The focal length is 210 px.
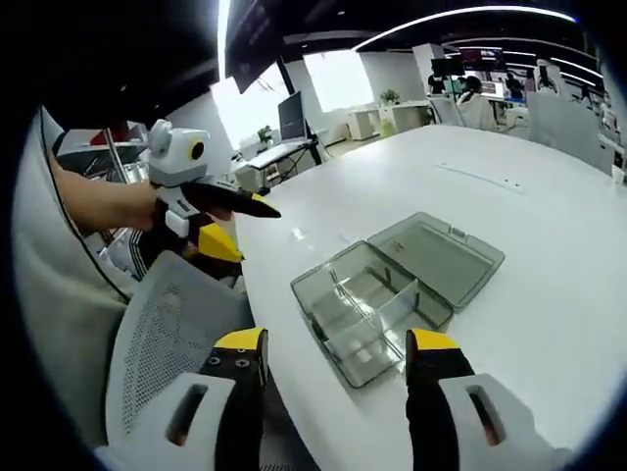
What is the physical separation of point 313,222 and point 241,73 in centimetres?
100.9

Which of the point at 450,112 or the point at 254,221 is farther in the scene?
the point at 450,112

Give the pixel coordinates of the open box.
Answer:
[392,294]

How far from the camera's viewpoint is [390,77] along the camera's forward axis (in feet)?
13.719

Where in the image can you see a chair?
[167, 334]

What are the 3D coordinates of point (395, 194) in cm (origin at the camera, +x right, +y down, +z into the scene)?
(15.1, -10.1, 45.7)

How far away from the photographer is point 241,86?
0.853 metres

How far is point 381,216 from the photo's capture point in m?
0.402

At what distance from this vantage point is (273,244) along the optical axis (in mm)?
443

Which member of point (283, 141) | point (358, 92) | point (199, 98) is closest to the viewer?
point (283, 141)

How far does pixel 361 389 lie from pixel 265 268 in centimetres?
28.3

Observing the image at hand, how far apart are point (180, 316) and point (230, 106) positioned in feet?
15.306

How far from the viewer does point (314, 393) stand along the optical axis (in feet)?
0.572

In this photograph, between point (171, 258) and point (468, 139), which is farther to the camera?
point (468, 139)

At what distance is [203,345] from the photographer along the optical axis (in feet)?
0.670

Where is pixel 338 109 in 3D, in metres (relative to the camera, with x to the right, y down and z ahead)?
(0.200, -3.131, 4.323)

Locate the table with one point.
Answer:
(529, 216)

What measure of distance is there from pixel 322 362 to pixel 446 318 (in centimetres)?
14.1

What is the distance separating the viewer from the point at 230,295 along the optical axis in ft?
1.010

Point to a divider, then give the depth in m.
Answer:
(377,316), 0.189 m

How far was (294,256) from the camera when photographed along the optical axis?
15.21 inches
